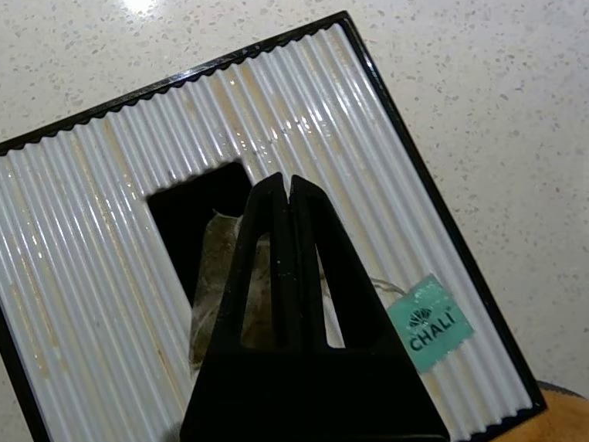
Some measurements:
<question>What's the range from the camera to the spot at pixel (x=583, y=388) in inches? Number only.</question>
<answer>12.2</answer>
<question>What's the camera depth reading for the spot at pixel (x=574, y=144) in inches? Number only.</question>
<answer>13.2</answer>
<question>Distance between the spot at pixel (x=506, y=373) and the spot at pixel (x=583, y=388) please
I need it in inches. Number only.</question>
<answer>8.0</answer>
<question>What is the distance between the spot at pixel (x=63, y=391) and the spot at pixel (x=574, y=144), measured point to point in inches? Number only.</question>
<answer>13.0</answer>
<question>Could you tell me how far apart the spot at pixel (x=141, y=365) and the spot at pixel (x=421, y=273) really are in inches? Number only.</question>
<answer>3.2</answer>
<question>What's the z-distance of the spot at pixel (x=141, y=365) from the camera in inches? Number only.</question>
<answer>5.2</answer>
